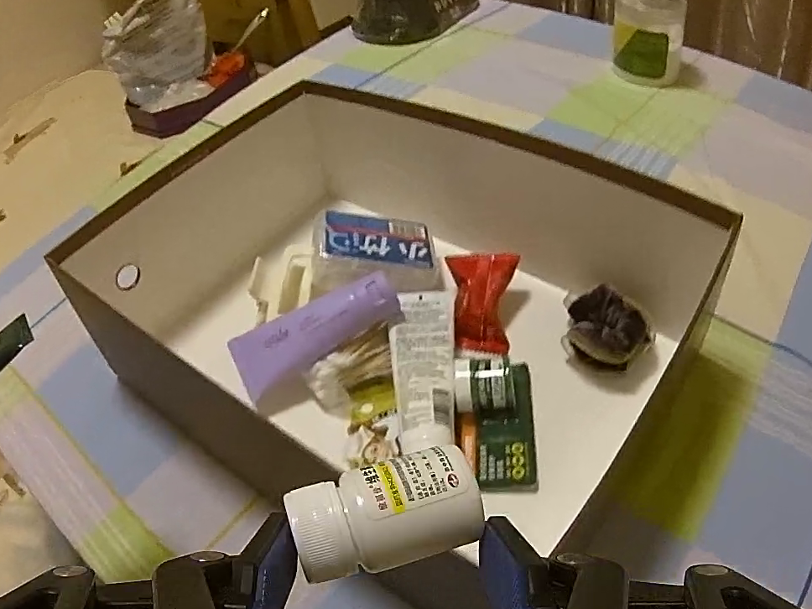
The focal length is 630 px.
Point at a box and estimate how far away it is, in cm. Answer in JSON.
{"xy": [580, 218], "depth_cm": 36.7}
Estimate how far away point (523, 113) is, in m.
0.570
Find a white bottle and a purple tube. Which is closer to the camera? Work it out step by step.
White bottle: pixel (403, 510), depth ≈ 12.5 cm
Purple tube: pixel (291, 343), depth ≈ 37.4 cm
Depths: 12.5 < 37.4
Closer: white bottle
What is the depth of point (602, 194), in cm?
34.3
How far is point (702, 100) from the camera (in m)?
0.561
